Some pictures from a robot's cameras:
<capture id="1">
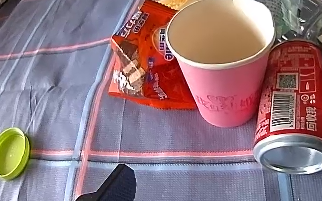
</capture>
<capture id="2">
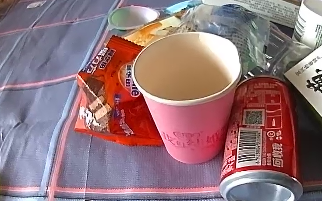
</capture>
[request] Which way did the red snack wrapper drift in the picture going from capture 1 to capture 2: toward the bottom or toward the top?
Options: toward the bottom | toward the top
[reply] toward the bottom
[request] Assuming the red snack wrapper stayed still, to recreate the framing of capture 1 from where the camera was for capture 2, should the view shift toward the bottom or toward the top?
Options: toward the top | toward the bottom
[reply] toward the bottom
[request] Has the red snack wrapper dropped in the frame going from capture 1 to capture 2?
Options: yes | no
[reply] yes
